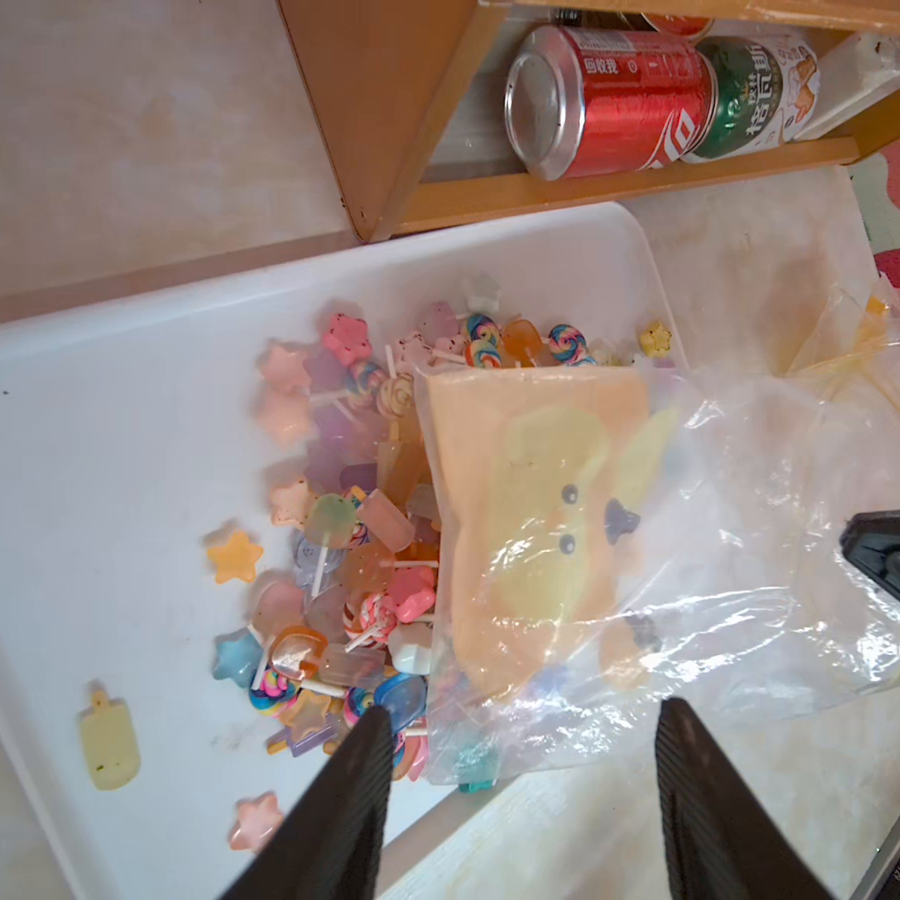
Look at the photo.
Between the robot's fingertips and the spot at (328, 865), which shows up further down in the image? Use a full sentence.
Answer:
In the image, the spot at (328, 865) appears further down.
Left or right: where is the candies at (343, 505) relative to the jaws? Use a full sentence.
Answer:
Aligning the TCP with the candies at (343, 505) requires a shift to the left.
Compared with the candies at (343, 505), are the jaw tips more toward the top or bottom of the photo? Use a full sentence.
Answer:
The jaw tips are closer to the bottom edge than the candies at (343, 505).
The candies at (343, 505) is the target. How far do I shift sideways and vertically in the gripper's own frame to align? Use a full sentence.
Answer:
To center the candies at (343, 505) on the tool axis, the gripper moves 8 centimeters to the left and 4 centimeters down.
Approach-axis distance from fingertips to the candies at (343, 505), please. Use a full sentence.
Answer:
Projected onto the approach axis, the distance from the fingertips to the candies at (343, 505) comes to 13 centimeters.
